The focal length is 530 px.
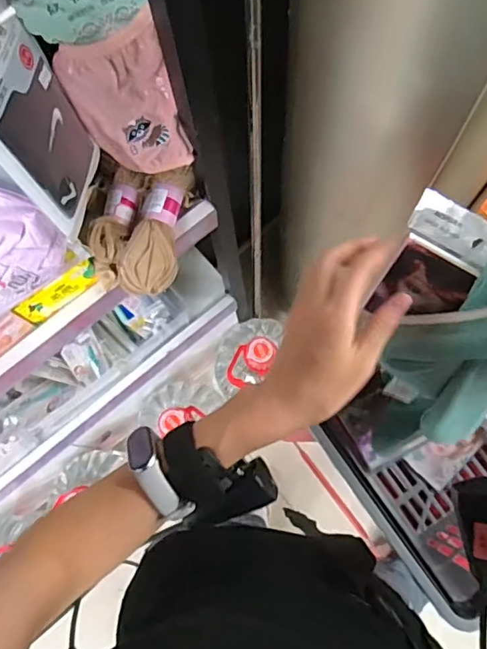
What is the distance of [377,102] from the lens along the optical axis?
0.67 meters

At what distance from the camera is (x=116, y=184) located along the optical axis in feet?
2.23

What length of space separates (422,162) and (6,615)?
676 millimetres

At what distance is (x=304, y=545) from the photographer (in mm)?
431

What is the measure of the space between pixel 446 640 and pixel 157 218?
2.451ft

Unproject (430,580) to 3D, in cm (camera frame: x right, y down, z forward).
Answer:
(17.3, 23.7, 49.0)

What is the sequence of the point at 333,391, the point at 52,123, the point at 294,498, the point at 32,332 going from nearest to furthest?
the point at 333,391
the point at 52,123
the point at 32,332
the point at 294,498

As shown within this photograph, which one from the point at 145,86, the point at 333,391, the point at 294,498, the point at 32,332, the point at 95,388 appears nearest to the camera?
the point at 333,391

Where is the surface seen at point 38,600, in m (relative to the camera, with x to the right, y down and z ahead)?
(-0.119, 0.161, 0.312)

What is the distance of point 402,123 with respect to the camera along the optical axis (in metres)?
0.68

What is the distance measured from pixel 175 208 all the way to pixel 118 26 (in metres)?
0.23

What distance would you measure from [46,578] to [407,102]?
623 millimetres

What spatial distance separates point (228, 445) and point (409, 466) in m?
0.42

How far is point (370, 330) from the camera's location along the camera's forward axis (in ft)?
1.19

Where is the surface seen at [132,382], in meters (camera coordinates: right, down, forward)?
(-0.215, 0.112, 1.034)

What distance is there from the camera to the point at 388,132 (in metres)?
0.70

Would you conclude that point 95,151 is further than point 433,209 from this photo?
Yes

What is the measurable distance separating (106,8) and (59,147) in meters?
0.13

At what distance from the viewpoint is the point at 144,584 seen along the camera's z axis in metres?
0.47

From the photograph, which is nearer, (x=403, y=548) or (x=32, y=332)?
(x=403, y=548)

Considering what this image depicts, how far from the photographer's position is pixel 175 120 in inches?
22.64

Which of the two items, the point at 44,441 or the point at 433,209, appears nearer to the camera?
the point at 433,209

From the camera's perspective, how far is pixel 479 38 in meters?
0.55
